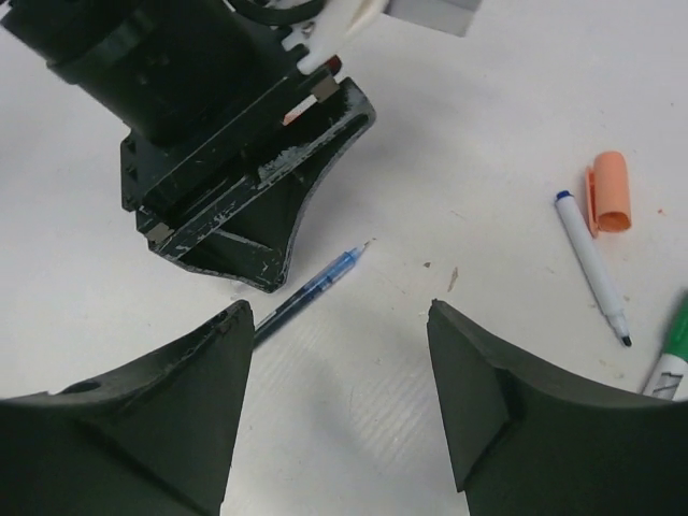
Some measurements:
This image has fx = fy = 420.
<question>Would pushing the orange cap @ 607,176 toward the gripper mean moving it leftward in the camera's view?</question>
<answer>yes</answer>
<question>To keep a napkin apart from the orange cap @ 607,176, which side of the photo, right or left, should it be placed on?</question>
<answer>left</answer>
